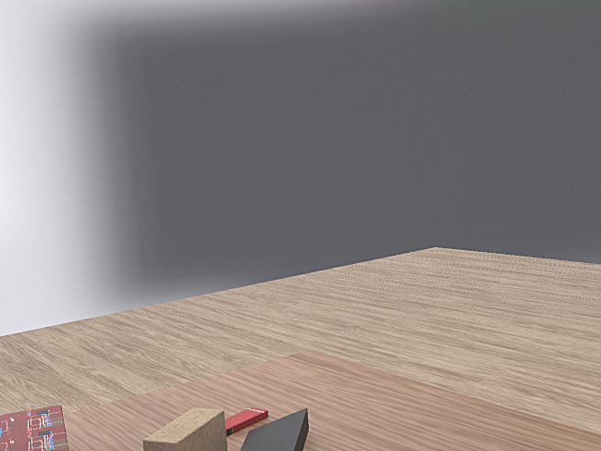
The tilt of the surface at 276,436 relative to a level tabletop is 20 degrees.
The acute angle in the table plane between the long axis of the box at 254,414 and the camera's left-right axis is 51 degrees.
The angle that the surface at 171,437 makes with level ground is 1 degree.
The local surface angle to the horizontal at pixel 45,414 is 0 degrees.
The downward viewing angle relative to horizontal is 7 degrees.
